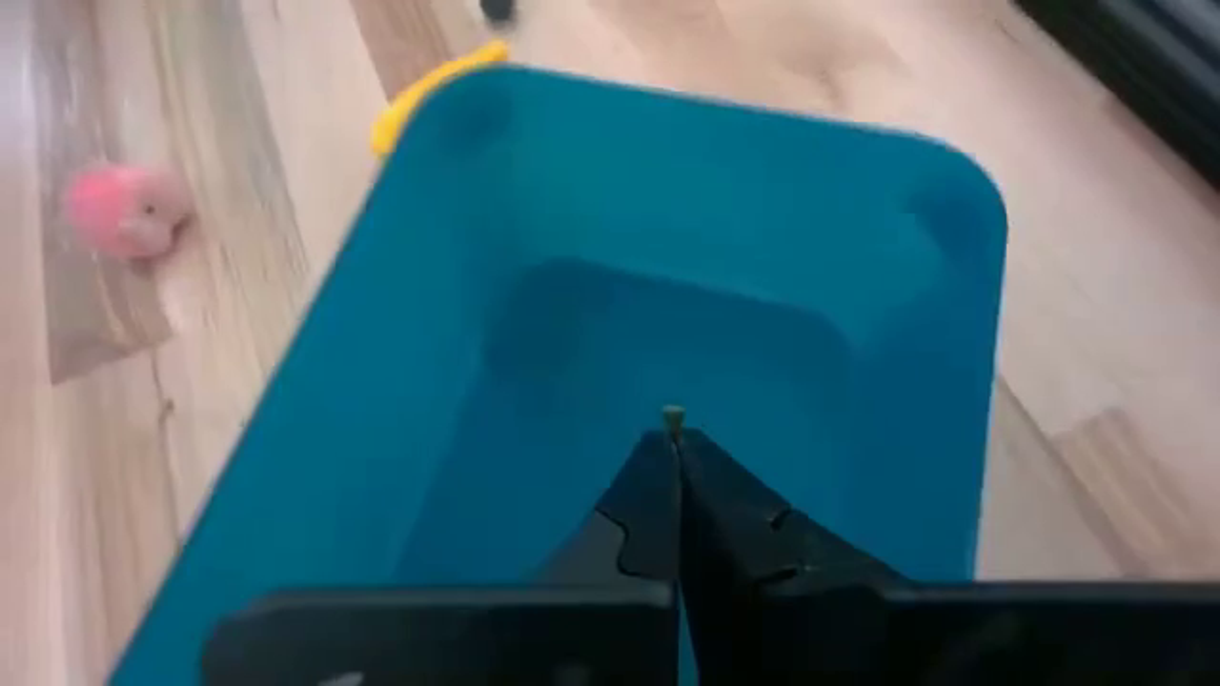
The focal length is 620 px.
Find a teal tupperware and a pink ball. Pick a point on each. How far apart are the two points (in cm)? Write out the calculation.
Teal tupperware: pixel (630, 250), depth ≈ 18.3 cm
Pink ball: pixel (124, 201), depth ≈ 19.7 cm
Gap in the image plane ≈ 16.4 cm
Depth gap = 19.7 - 18.3 = 1.4 cm
Distance = √(gap in the image plane² + depth gap²) = √(16.4² + 1.4²) = 16.5 cm
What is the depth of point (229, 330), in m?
0.197
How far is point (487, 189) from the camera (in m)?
0.165
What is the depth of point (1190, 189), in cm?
19.2
